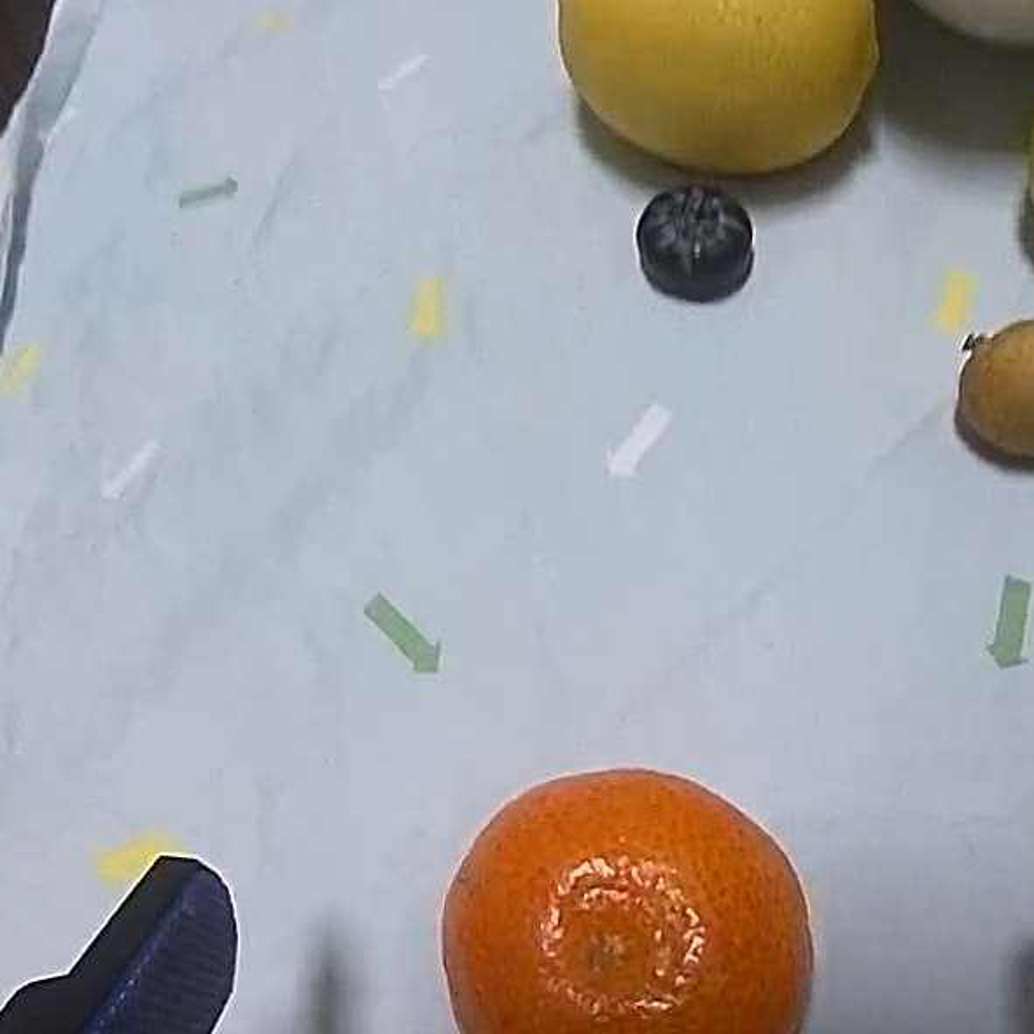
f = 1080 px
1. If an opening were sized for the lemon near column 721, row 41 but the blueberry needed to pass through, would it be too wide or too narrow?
too wide
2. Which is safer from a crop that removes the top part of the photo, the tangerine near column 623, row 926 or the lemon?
the tangerine
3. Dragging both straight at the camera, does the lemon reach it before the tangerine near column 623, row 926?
no
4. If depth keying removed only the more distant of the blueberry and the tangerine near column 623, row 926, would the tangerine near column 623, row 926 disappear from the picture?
no
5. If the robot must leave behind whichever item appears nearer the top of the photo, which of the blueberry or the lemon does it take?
the blueberry
